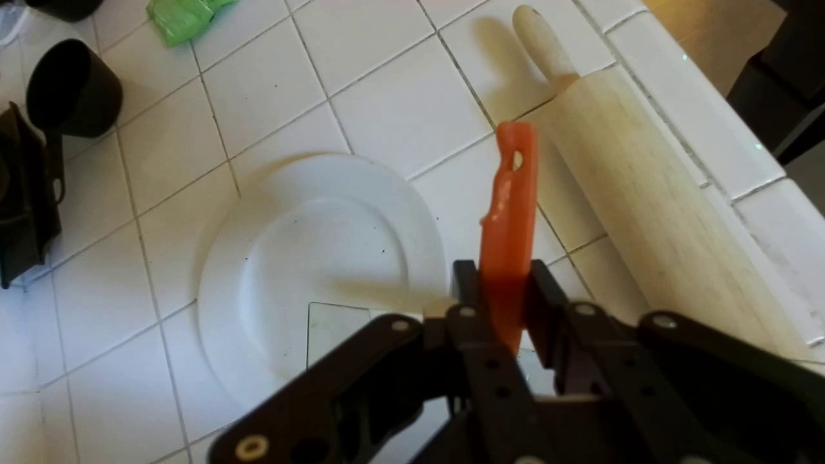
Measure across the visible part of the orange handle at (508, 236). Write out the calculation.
True span ≈ 1.7 cm
Endpoints: (481, 234), (533, 239)
Apparent span = √((533 - 481)² + (239 - 234)²) = 52 px
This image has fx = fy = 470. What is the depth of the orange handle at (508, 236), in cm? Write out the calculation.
Distance from the camera = focal length × true span / apparent span = 470 × 1.7 / 52 = 15.4 cm
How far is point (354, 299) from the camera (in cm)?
36.1
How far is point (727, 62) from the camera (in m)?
1.32
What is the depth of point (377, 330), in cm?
11.8
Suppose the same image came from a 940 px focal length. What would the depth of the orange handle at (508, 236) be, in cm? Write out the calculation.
Distance from the camera = focal length × true span / apparent span = 940 × 1.7 / 52 = 30.7 cm
